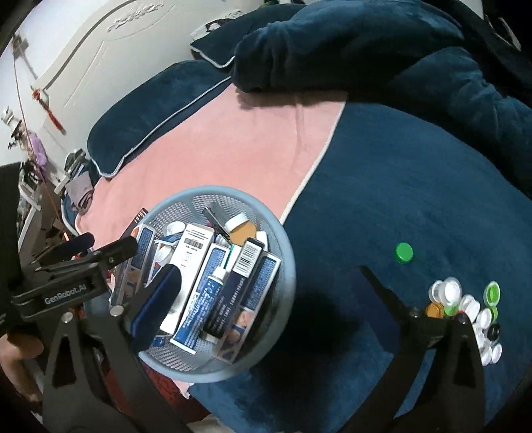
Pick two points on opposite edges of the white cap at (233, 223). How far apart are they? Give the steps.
True size ≈ 3.1 cm
Endpoints: (225, 228), (246, 215)
Size in pixels = √((246 − 225)² + (228 − 215)²) = 25 px
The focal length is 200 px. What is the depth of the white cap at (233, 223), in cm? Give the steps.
Depth = focal length × true size / size in pixels = 200 × 3.1 / 25 = 24.8 cm
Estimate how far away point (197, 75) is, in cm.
59.1
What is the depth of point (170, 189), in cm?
38.9
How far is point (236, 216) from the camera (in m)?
0.246
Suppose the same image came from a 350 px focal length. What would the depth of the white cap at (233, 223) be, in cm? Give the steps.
Depth = focal length × true size / size in pixels = 350 × 3.1 / 25 = 43.4 cm
